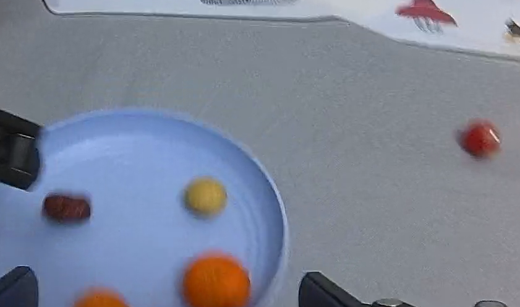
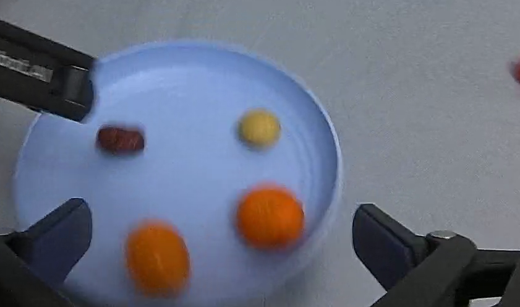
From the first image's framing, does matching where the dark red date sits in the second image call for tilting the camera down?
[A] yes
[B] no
A
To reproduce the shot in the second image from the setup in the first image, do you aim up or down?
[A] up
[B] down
B
